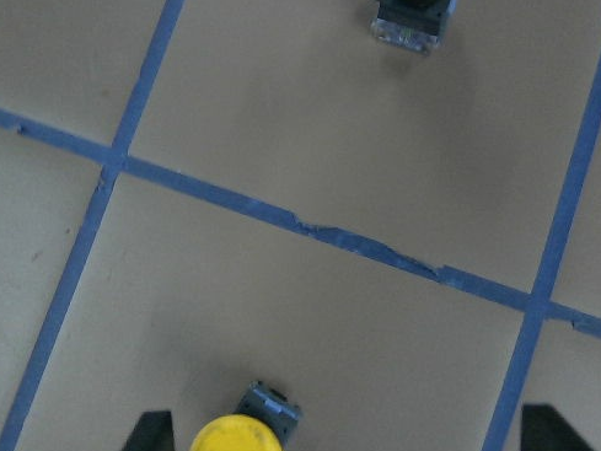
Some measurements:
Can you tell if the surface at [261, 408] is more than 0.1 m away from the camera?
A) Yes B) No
A
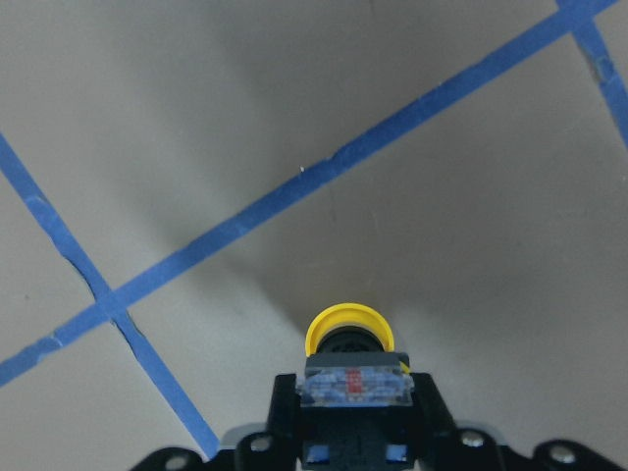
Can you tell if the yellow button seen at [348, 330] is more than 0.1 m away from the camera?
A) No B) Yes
B
